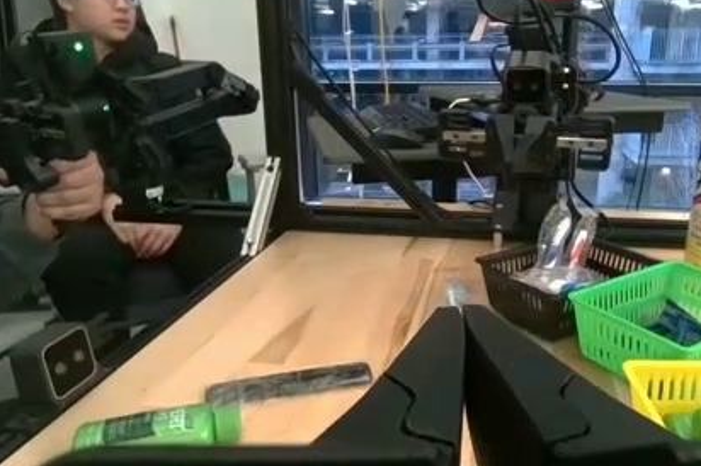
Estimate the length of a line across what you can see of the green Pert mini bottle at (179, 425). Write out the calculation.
Actual size ≈ 10.2 cm
Edges: (76, 430), (241, 423)
Size in pixels = √((241 − 76)² + (430 − 423)²) = 165 px
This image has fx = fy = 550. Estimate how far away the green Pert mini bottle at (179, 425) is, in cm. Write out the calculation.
Distance = focal length × actual size ÷ size in pixels = 550 × 10.2 ÷ 165 = 34.0 cm
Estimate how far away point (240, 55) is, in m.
3.29
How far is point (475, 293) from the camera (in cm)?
61.9
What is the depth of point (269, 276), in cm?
67.6
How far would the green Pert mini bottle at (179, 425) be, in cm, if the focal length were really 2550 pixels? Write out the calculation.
Distance = focal length × actual size ÷ size in pixels = 2550 × 10.2 ÷ 165 = 157.6 cm
